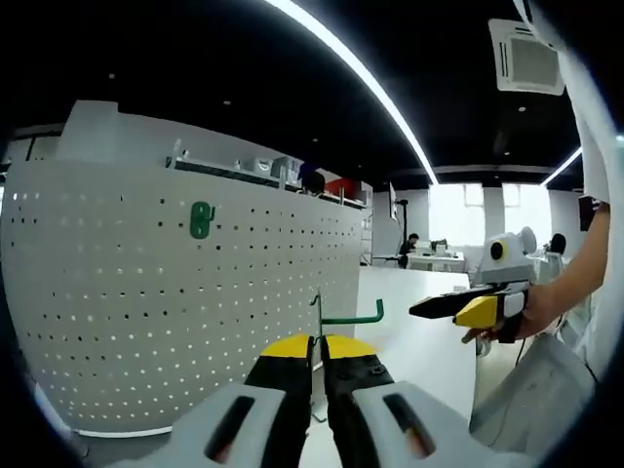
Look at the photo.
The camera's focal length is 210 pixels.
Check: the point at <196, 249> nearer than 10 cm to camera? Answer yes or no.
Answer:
no
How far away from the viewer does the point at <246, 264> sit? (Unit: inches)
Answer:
11 in
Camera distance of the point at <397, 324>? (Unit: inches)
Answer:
25 in
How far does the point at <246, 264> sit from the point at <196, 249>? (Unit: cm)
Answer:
8 cm
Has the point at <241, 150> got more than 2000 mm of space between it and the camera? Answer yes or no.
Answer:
yes
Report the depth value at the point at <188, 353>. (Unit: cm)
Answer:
20 cm
